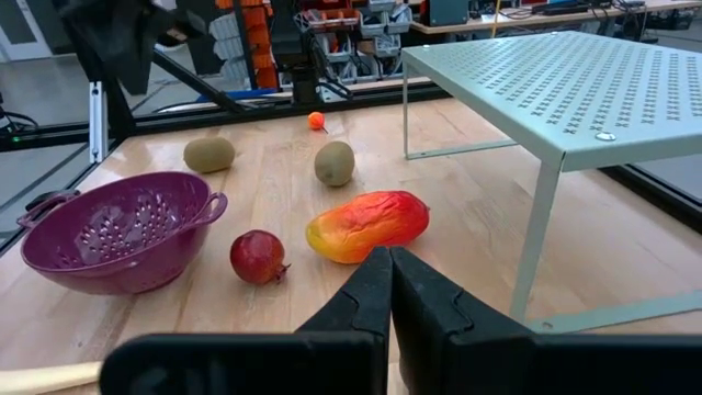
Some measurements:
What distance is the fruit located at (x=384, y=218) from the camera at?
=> 33.1 cm.
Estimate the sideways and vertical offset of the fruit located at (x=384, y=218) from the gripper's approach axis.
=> Right by 1.8 cm, down by 7.9 cm.
